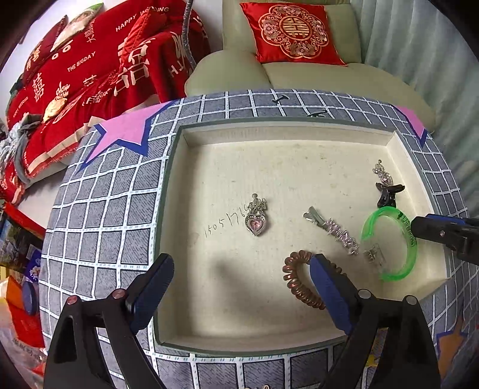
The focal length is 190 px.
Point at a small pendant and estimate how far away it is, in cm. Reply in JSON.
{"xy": [255, 220], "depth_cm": 15.7}
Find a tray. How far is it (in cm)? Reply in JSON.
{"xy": [228, 300], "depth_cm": 13.4}
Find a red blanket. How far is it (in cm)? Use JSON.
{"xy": [104, 87], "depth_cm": 55.8}
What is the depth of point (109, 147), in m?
0.234
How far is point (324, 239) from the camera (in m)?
0.151
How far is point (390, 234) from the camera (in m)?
0.146
